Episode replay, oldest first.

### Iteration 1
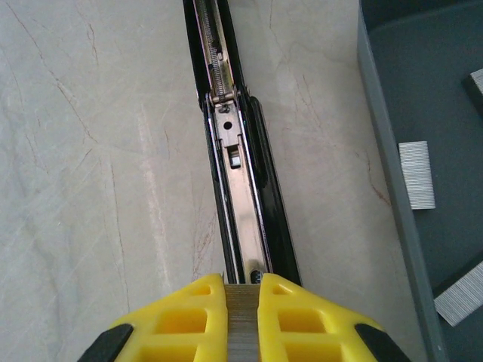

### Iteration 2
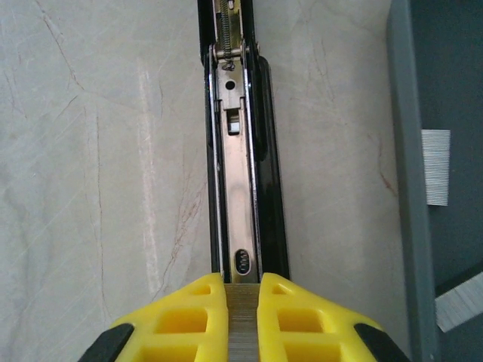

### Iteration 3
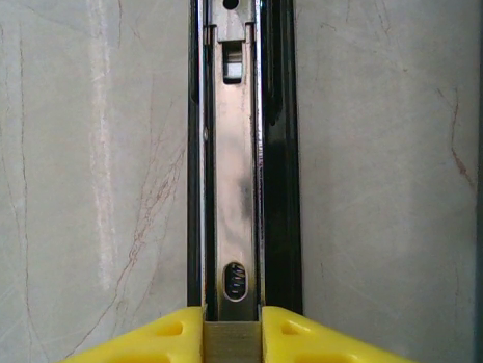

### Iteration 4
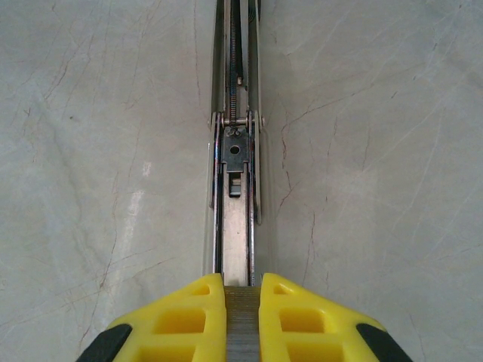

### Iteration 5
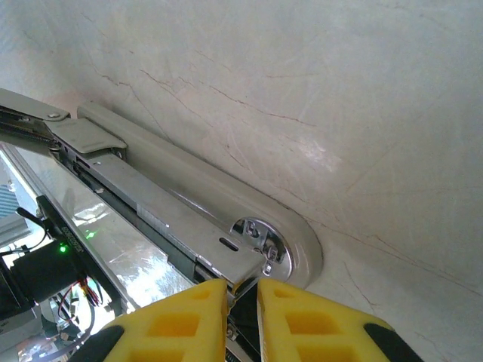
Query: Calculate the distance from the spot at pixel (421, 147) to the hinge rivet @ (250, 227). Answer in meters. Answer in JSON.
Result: {"estimate_m": 0.059}
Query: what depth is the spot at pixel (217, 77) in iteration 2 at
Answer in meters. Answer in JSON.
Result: {"estimate_m": 0.123}
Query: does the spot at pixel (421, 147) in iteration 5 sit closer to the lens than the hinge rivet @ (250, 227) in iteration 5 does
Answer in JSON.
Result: {"estimate": true}
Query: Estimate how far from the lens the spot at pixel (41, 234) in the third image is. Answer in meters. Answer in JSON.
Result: {"estimate_m": 0.140}
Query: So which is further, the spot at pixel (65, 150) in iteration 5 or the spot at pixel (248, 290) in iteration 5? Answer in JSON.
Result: {"estimate": "spot at pixel (65, 150) in iteration 5"}
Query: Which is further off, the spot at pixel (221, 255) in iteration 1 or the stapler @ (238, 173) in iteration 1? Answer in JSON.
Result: {"estimate": "spot at pixel (221, 255) in iteration 1"}
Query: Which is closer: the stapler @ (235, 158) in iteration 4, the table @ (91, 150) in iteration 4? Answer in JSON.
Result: {"estimate": "stapler"}
